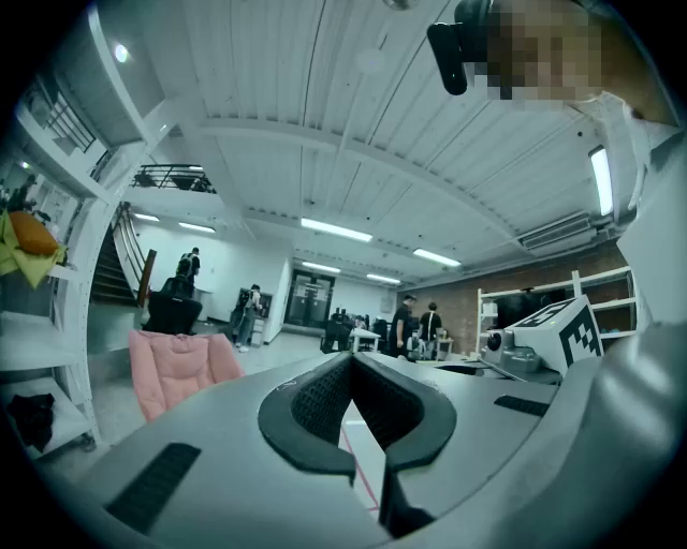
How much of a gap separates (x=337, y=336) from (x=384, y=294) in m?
2.798

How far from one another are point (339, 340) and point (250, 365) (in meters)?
1.672

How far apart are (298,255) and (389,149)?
4.075 metres

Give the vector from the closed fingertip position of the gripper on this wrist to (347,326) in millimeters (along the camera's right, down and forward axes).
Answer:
(-29, 941, 2886)

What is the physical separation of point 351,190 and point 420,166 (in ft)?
3.452

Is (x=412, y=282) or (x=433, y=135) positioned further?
(x=412, y=282)

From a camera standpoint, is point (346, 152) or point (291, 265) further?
point (291, 265)

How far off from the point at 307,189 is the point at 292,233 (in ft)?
5.972

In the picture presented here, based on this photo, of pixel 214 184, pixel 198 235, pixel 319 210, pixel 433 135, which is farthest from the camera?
pixel 198 235

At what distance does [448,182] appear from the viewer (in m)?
1.799

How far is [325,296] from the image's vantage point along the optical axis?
16.785 ft

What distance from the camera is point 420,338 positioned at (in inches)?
145.03

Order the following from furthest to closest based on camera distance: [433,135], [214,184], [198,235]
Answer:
[198,235] → [214,184] → [433,135]

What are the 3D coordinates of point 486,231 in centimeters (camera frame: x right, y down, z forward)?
(266.5, -83.3, 252.8)

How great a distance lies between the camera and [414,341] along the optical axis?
308.7 centimetres

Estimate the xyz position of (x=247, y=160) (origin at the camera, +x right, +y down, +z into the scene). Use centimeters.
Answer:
(-143.4, -162.4, 181.5)

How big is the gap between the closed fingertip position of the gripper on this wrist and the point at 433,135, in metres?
2.060

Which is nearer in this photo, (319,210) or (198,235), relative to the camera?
(319,210)

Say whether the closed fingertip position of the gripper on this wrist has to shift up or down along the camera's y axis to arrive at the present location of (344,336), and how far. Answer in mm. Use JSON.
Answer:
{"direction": "down", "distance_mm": 1129}

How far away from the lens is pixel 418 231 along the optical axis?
3.125m

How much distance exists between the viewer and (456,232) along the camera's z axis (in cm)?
283.9

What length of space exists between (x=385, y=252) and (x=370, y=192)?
225.0cm

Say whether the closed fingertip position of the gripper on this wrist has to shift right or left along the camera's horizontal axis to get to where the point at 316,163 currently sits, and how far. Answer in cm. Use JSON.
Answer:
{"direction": "left", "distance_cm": 43.3}

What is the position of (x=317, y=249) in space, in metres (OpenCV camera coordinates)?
(-0.950, -0.761, 4.876)

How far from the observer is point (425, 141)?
1343mm

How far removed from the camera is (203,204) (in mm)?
2978

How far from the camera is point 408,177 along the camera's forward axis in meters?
1.665
